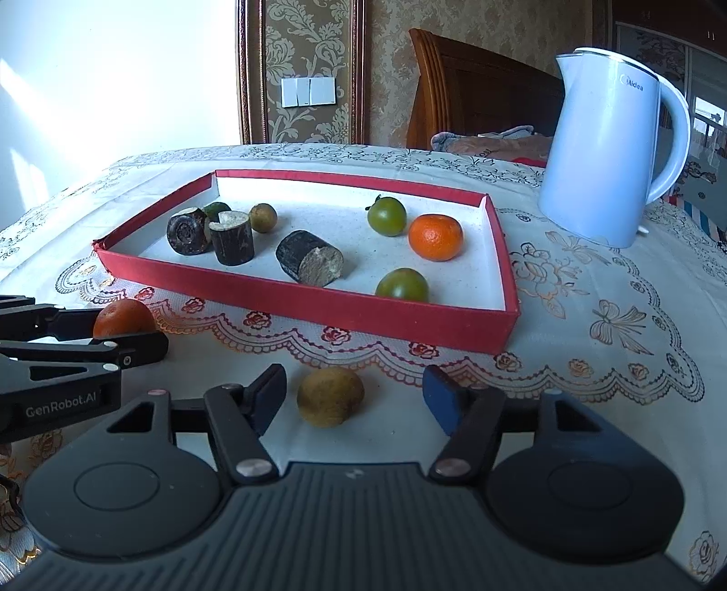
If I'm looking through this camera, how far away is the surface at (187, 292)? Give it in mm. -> 224 mm
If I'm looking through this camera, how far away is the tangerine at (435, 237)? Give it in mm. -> 251 mm
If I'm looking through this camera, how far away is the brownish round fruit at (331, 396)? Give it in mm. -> 142 mm
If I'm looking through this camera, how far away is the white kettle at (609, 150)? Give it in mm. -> 277 mm
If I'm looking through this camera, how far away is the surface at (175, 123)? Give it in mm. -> 772 mm
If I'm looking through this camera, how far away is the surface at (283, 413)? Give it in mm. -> 156 mm
